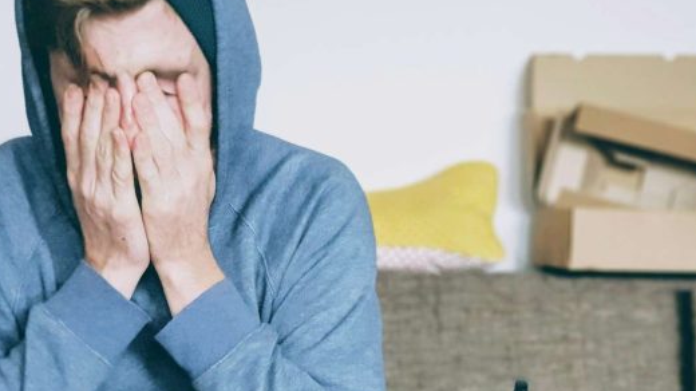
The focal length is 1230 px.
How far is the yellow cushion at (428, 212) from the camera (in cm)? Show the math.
Edge pixels: (369, 208), (497, 208)
Physical size ≈ 21.8 cm
Size in the image = 497 - 369 = 128 px
Depth = focal length × physical size / size in the image = 1230 × 21.8 / 128 = 209.5 cm
